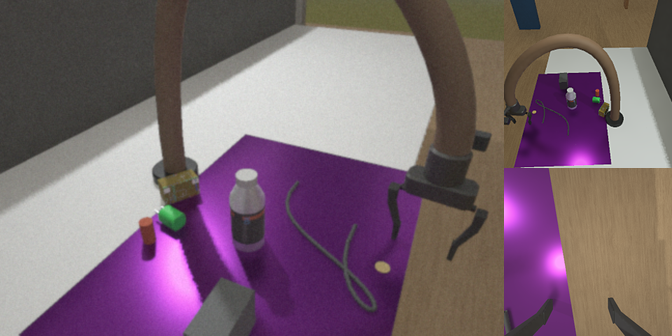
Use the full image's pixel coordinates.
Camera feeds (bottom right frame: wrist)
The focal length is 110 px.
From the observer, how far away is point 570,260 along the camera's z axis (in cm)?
80.3

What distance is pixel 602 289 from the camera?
83.3cm

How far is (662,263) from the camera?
0.817 metres

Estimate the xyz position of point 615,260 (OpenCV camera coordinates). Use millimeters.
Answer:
(204, 60, 808)

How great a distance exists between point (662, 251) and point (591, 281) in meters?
0.566

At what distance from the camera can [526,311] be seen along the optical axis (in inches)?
5.79

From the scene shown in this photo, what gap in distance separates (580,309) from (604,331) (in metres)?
0.270

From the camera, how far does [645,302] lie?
85.1 centimetres

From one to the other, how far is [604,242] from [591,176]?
1.486 ft

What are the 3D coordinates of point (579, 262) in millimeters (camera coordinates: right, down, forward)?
(-66, 80, 806)

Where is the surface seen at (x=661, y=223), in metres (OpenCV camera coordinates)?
(0.520, -0.200, 0.784)

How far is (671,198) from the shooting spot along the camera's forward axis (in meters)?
0.764

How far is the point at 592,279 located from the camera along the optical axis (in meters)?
0.822

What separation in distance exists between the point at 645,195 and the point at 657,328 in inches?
39.99

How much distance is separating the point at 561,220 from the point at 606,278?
52.8 cm

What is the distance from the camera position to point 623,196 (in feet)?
2.486

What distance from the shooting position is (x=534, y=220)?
13.3 centimetres
